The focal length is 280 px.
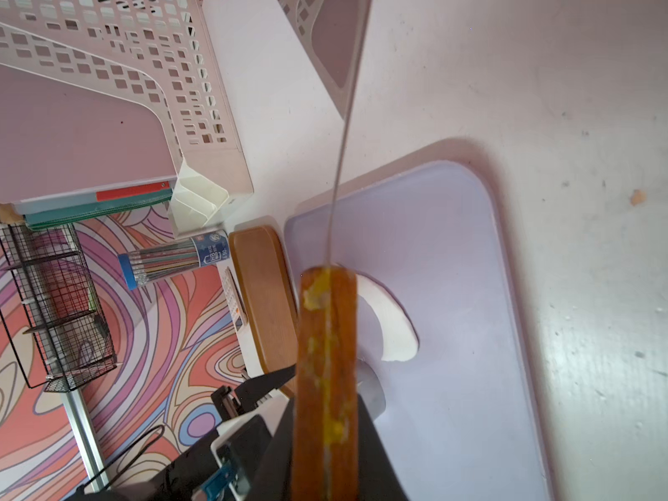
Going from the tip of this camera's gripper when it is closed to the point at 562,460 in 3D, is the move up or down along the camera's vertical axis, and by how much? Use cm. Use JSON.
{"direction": "down", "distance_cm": 7.5}

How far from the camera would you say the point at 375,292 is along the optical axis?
0.28 m

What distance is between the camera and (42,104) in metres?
0.39

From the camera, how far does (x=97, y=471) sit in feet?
2.05

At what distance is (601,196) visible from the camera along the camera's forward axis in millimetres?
142

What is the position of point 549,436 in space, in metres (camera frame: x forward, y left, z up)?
(0.187, -0.141, -0.114)

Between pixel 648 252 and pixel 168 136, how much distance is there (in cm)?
57.2

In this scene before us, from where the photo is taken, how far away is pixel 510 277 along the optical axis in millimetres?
182

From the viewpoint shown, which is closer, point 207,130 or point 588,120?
point 588,120

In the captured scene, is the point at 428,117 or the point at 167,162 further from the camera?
the point at 167,162

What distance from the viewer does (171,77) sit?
409mm

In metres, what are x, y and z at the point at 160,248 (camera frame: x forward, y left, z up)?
(0.561, 0.351, 0.004)

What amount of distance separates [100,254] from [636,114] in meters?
0.88

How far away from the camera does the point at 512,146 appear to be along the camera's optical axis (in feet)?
0.54

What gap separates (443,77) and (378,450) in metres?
0.20

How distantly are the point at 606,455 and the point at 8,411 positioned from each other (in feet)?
3.09

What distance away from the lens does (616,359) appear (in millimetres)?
152

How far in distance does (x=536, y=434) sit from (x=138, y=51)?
595 millimetres

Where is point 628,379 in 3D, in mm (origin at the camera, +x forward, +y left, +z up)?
(150, -154, -63)

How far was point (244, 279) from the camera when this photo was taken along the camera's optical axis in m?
0.61

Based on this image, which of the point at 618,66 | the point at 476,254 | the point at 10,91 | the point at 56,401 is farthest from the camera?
the point at 56,401

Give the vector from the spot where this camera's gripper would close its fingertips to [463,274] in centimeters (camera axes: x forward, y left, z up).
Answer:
(11.2, -9.6, 3.4)

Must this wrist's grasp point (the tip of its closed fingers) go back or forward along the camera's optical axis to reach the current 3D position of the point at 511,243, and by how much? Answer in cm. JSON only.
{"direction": "forward", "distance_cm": 8.2}

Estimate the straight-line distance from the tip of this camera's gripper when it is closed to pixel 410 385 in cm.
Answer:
21.2

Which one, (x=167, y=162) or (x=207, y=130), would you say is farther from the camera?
(x=167, y=162)

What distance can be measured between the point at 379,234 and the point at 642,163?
0.552ft

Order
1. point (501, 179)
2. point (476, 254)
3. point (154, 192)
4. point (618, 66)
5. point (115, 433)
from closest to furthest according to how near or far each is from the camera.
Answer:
point (618, 66)
point (501, 179)
point (476, 254)
point (154, 192)
point (115, 433)
